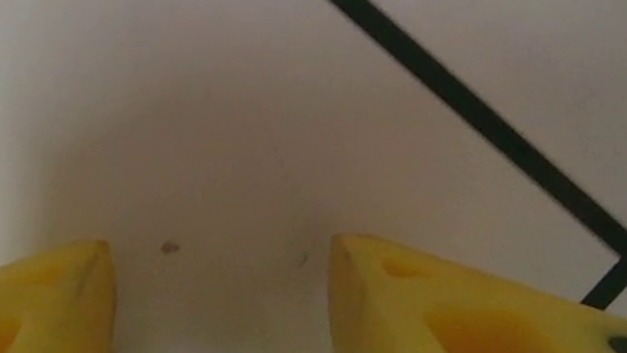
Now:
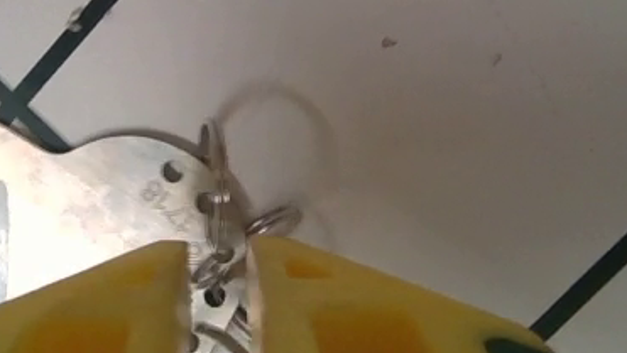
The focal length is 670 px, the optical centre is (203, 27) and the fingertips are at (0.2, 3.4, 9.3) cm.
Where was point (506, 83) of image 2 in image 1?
[314, 286]
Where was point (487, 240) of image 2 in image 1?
out of view
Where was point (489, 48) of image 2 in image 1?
[293, 246]
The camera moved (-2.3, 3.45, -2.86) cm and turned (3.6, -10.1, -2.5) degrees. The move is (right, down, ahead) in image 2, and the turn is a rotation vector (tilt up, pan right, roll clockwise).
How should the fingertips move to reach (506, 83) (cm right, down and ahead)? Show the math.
Match in image 1: (314, 286)
Lens distortion: small
With the camera's turn undone = (314, 286) rotated by (-3.6, 10.1, 2.5) degrees = (432, 357)
Shift in y = 357 - 83 = 274 px
Pixels from centre = 357 - 27 = 330 px
Depth = (focal length * move down - pixels from centre * move ahead) / shift = (670 * 3.45 - 330 * (-2.86)) / 274 = (2311.5 - (-943.8)) / 274 = 3255.3 / 274 = 11.9 cm
Right of the camera = (x - centre x) * depth / focal length = (506 - 203) * 11.9 / 670 = 5.4 cm
Down from the camera = (y - centre y) * depth / focal length = (83 - 27) * 11.9 / 670 = 1.0 cm
From the fingertips = (right, down, depth) - fingertips = (5.4, 1.0, 11.9) - (0.2, 3.4, 9.3) = (5.2, -2.4, 2.6) cm
Would the fingertips close on that exact spot? no
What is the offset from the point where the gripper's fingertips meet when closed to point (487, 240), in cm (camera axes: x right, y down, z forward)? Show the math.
Match in image 1: out of view, so can't triangulate
Depth ~ 12.0 cm
Right of the camera = (x - centre x) * depth / focal length = (487 - 203) * 12.0 / 670 = 5.1 cm
Down from the camera = (y - centre y) * depth / focal length = (240 - 27) * 12.0 / 670 = 3.8 cm
From the fingertips = (right, down, depth) - fingertips = (5.1, 3.8, 12.0) - (0.2, 3.4, 9.3) = (4.9, 0.4, 2.7) cm
Would the fingertips close on that exact spot? no
